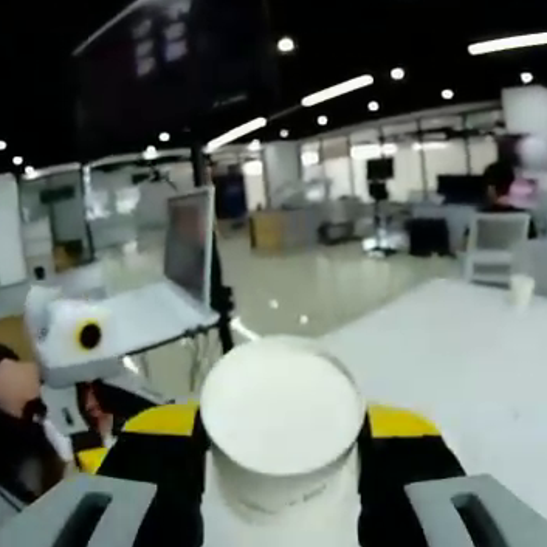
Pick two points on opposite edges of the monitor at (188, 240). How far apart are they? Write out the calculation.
True span ≈ 21.2 cm
Opposite edges: (186, 292), (191, 193)
Span in the image = √((191 - 186)² + (292 - 193)²) = 99 px
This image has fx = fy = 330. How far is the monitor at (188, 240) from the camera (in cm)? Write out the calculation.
Distance from the camera = focal length · true span / span in the image = 330 · 21.2 / 99 = 70.7 cm
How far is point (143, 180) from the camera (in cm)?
499.6
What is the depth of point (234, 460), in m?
0.081
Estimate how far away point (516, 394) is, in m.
0.442
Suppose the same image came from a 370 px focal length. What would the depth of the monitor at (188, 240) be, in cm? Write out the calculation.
Distance from the camera = focal length · true span / span in the image = 370 · 21.2 / 99 = 79.2 cm
